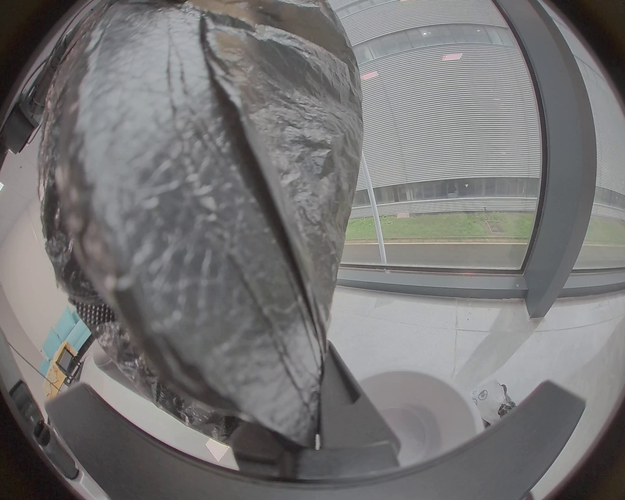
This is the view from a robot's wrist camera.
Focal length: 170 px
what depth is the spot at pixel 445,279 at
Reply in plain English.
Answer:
Approximately 485 millimeters.
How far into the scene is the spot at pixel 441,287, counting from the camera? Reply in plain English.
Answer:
About 472 millimeters from the camera.
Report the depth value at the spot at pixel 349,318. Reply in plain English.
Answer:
Close to 571 millimeters.
